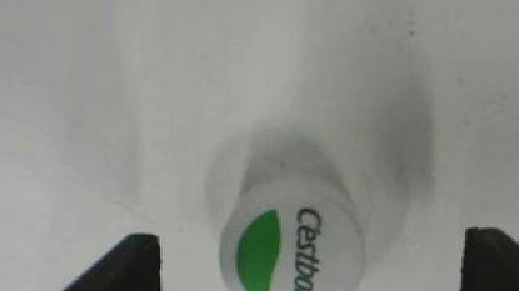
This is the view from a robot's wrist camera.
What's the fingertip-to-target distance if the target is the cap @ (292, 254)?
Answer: 0.3 in
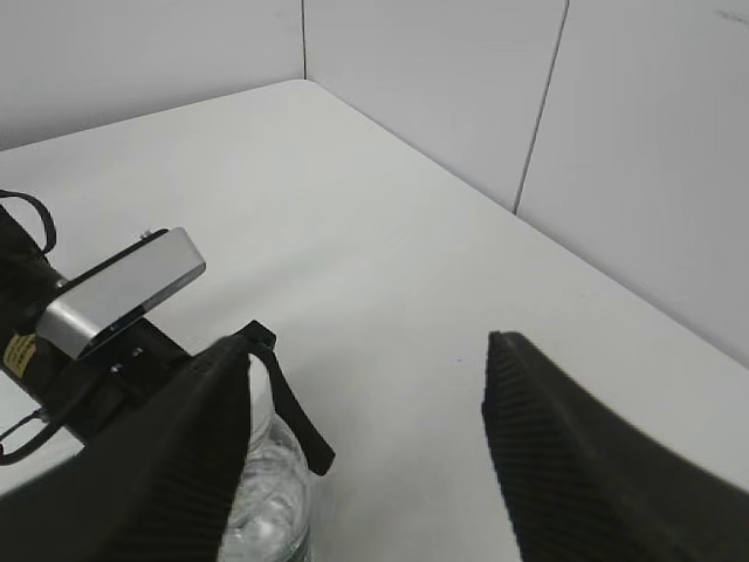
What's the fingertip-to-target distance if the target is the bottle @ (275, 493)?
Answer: 5.4 in
